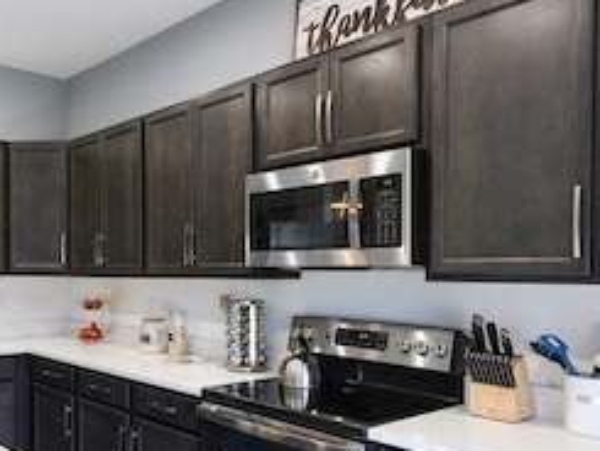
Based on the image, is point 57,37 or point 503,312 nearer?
point 503,312

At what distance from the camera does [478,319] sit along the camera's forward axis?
2.29m

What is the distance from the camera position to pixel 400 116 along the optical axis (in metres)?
2.33

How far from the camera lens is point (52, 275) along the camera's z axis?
13.4 ft

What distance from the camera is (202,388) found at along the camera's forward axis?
98.4 inches

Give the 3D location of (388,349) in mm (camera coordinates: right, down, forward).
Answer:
(317, 503, 2526)

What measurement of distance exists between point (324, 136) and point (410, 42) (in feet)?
1.45

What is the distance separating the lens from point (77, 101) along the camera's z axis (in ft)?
14.3

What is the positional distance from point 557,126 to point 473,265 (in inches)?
18.1

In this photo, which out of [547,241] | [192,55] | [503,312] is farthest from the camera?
[192,55]

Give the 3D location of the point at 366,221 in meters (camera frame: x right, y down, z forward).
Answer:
(0.21, 0.00, 2.34)

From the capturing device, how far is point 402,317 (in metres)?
2.62

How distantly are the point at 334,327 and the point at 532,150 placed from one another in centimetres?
108

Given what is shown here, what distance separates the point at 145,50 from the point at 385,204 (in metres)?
2.30

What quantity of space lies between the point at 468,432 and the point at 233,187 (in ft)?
4.73

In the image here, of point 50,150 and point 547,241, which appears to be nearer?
point 547,241

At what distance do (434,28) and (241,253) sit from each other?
3.84 feet

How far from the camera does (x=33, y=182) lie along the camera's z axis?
12.1 feet

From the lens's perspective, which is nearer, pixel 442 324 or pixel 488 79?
pixel 488 79

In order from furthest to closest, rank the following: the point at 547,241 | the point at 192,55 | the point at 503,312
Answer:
the point at 192,55, the point at 503,312, the point at 547,241

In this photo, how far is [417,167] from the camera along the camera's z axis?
2270 mm

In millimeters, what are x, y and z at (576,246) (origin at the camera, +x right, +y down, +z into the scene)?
(730, 74, 1937)

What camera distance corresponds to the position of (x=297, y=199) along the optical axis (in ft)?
8.35
